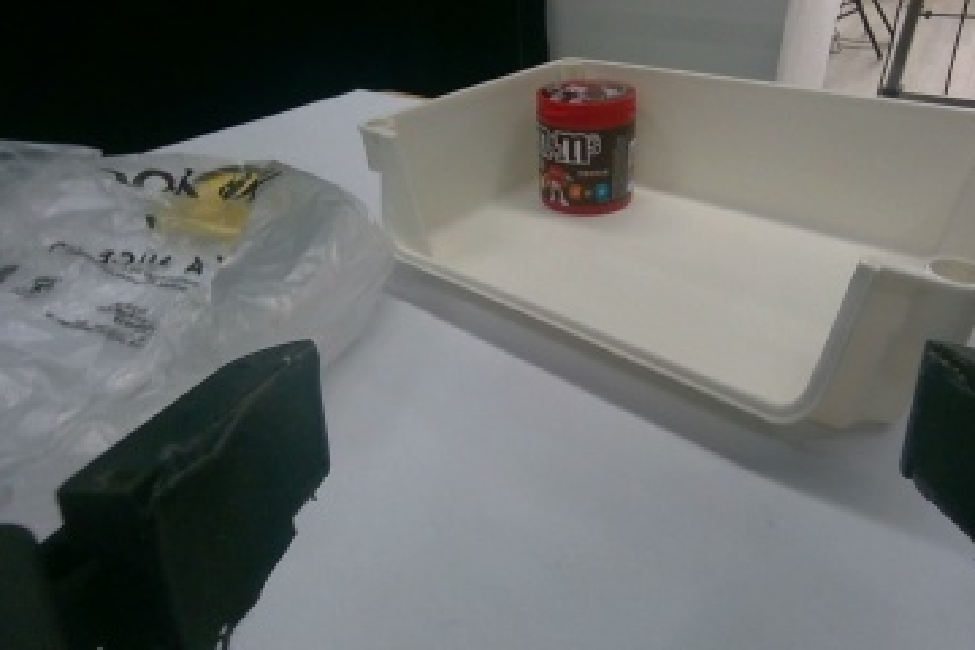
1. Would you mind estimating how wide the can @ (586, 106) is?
I'd say 0.059 m.
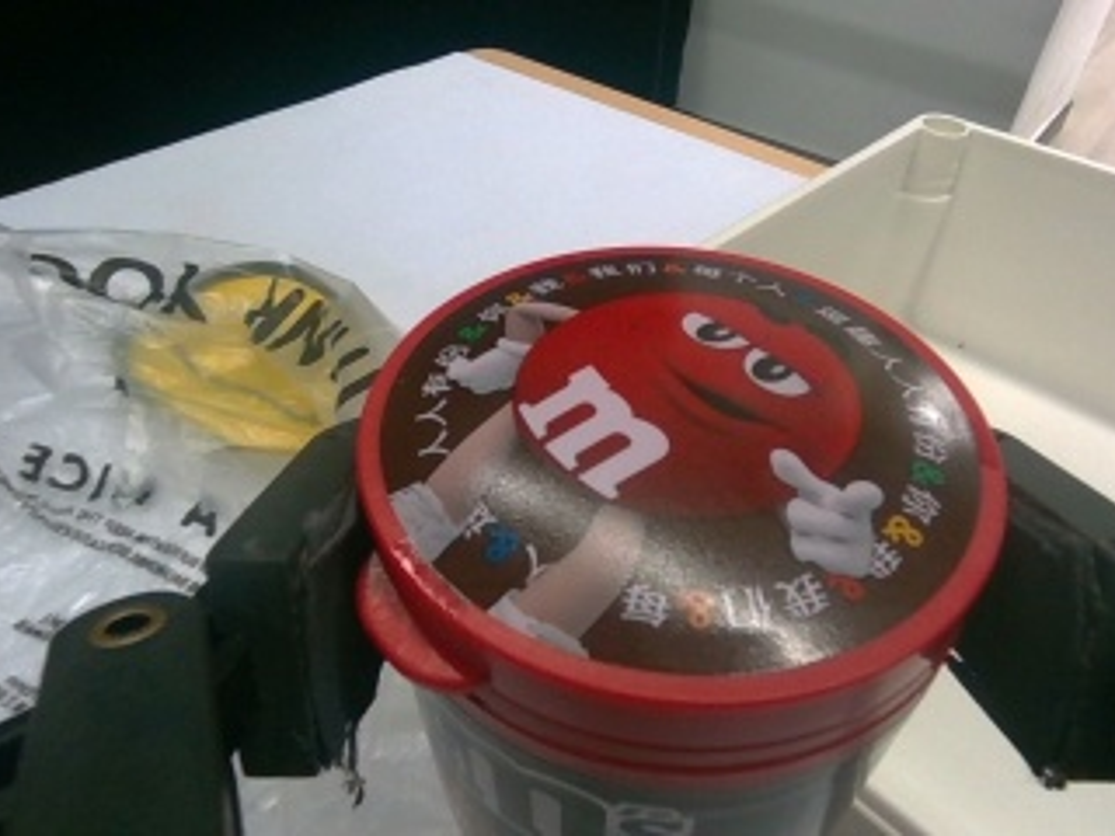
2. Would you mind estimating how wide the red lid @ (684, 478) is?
I'd say 0.053 m.
